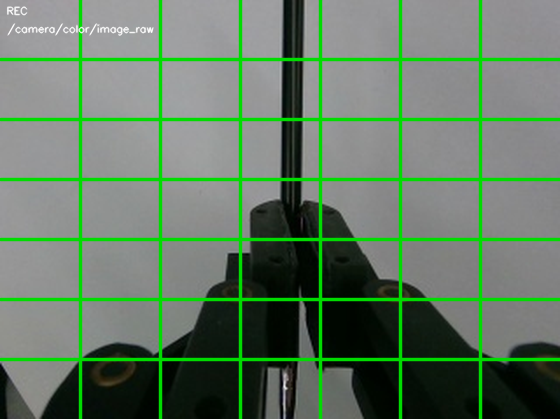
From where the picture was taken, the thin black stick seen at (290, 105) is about 0.09m away.
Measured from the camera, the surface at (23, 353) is 0.15m away.
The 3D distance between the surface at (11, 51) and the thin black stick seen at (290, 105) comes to 0.16m.
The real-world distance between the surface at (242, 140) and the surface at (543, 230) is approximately 0.12m.
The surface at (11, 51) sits 0.17m from the camera.
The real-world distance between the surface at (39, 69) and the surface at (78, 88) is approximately 0.02m.
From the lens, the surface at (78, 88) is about 0.16m away.
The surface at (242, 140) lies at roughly 0.16m from the camera.
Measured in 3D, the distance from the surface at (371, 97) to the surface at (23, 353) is 0.18m.
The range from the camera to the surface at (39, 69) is 0.17m.
